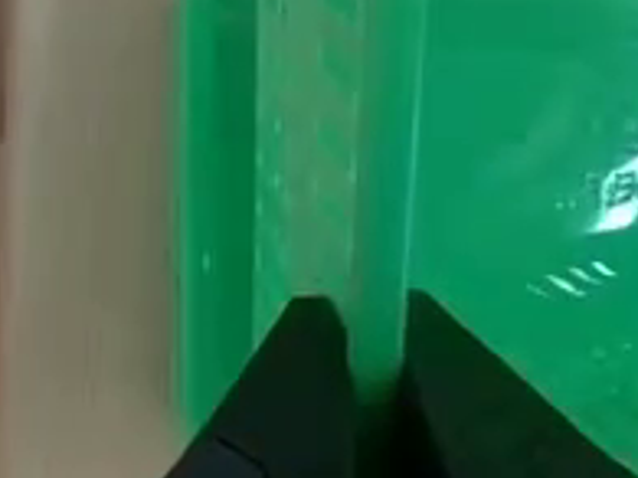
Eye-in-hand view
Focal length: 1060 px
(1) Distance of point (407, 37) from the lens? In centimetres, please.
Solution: 9.1 centimetres.
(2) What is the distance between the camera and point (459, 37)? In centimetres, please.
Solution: 19.3 centimetres, roughly.
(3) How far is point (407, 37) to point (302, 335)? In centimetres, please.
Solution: It comes to 2.8 centimetres.
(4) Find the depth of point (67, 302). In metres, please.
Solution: 0.252 metres from the camera.
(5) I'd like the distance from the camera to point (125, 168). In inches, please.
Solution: Approximately 10.1 inches.
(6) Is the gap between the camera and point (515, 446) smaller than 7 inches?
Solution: Yes.
